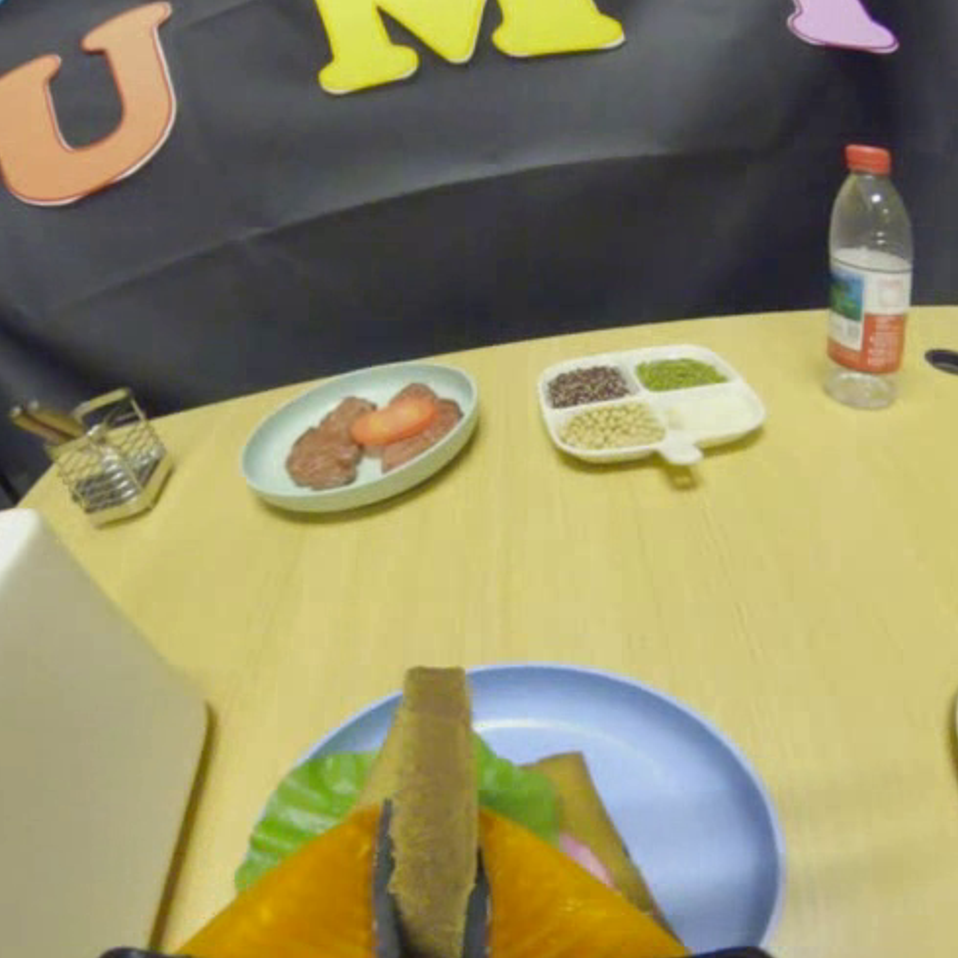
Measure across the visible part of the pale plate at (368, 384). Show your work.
Real size ≈ 20.3 cm
Edge pixels: (246, 476), (476, 399)
Size in pixels = sqrt((476 - 246)^2 + (476 - 399)^2) = 243 px
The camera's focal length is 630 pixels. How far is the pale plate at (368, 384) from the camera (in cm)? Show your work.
Distance = focal length * real size / size in pixels = 630 * 20.3 / 243 = 52.6 cm
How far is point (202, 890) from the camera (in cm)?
22.8
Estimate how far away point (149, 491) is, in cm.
52.4
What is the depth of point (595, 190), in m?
0.593
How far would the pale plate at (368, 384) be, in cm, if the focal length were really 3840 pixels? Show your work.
Distance = focal length * real size / size in pixels = 3840 * 20.3 / 243 = 320.8 cm
